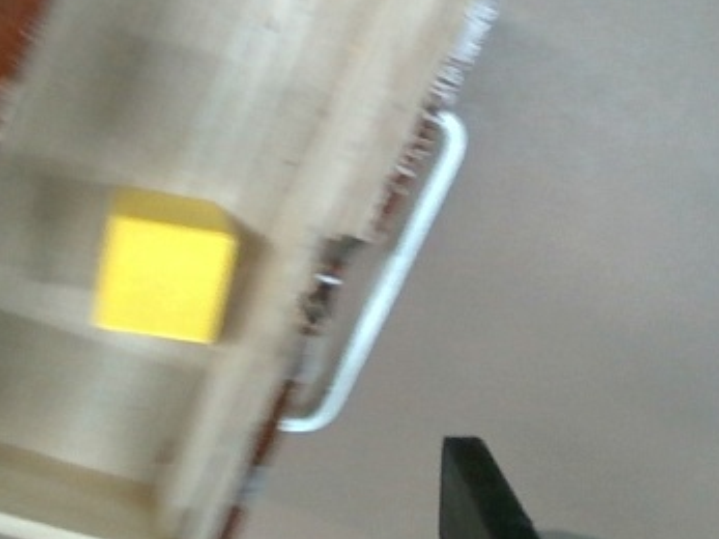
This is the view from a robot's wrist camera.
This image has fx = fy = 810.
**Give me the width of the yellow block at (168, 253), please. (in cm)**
5.2 centimetres

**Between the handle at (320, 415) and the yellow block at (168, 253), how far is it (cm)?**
11.2 centimetres

